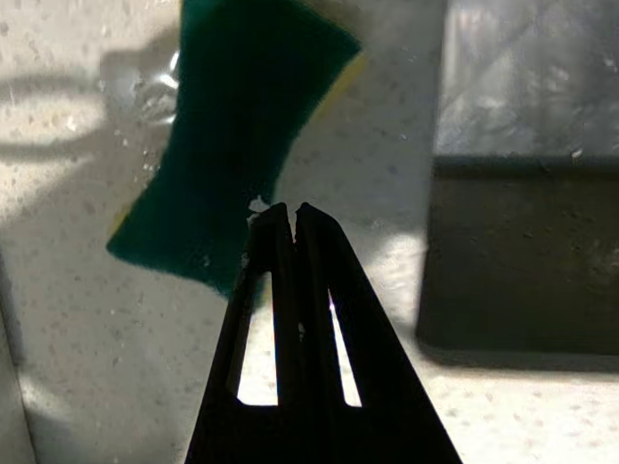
- As seen in the photo, which lies farther from the camera: the green-and-yellow sponge at (242, 137) or the spot at (452, 366)?
- the spot at (452, 366)
- As seen in the photo, which lies farther from the camera: the spot at (329, 131) or the spot at (588, 378)?
- the spot at (588, 378)
- As seen in the photo, which lies farther from the camera: the spot at (476, 116) or the spot at (395, 281)?
- the spot at (476, 116)
- From this vantage point, how far off is the spot at (397, 119)?
- approx. 7.7 inches
- Tell me the distance from the viewpoint to the spot at (400, 185).
- approx. 8.1 inches
